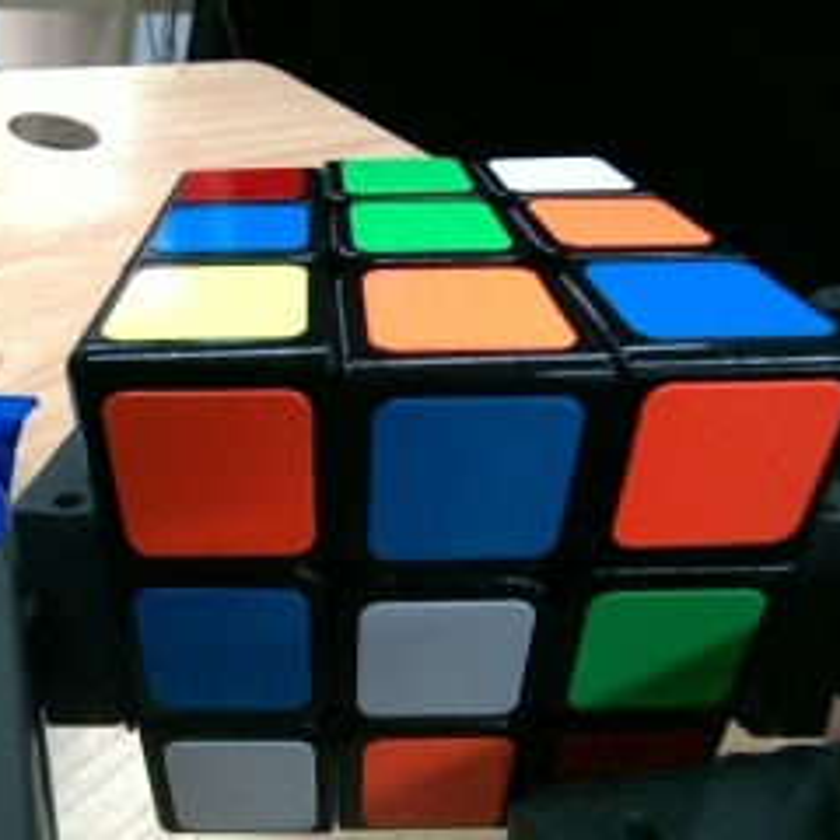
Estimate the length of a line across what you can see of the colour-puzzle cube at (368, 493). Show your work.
Real span ≈ 6.1 cm
Opposite edges: (95, 501), (823, 481)
Apparent span = √((823 − 95)² + (501 − 481)²) = 728 px
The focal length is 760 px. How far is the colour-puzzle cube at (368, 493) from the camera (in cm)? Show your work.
Distance = focal length × real span ÷ apparent span = 760 × 6.1 ÷ 728 = 6.4 cm
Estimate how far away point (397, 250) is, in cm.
7.4
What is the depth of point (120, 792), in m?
0.173
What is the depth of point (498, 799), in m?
0.081
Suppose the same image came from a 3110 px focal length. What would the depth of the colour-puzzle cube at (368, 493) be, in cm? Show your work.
Distance = focal length × real span ÷ apparent span = 3110 × 6.1 ÷ 728 = 26.1 cm
